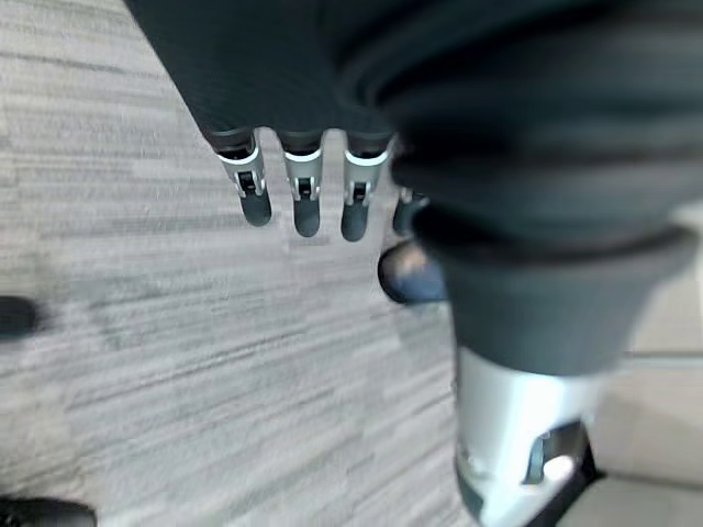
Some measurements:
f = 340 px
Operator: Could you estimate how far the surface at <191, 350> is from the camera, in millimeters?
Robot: 587 mm
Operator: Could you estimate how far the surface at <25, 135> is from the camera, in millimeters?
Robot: 498 mm
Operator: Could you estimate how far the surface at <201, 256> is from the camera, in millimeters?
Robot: 614 mm
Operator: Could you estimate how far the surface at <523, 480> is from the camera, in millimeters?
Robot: 79 mm
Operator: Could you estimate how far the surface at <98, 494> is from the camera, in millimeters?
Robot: 494 mm
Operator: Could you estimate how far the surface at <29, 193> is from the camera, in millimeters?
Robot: 493 mm
